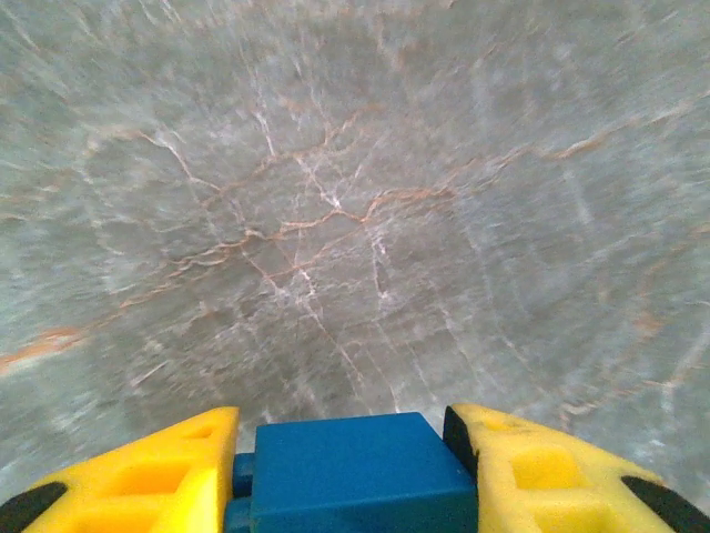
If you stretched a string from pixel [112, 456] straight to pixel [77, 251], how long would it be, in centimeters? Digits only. 5.9
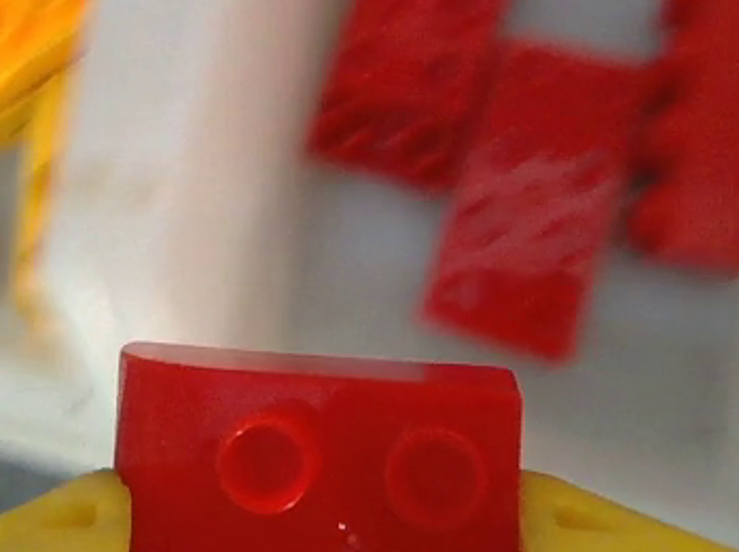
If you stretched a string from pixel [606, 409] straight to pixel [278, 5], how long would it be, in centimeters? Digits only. 11.0
